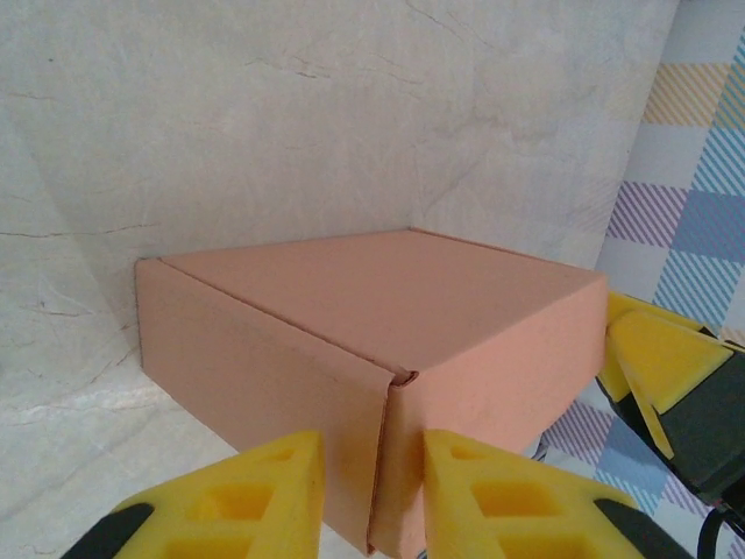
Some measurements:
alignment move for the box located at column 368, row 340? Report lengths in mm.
0mm to the left, 16mm up

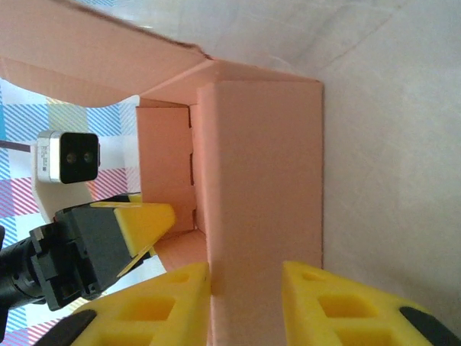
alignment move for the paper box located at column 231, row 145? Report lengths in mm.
4mm to the left, 36mm up

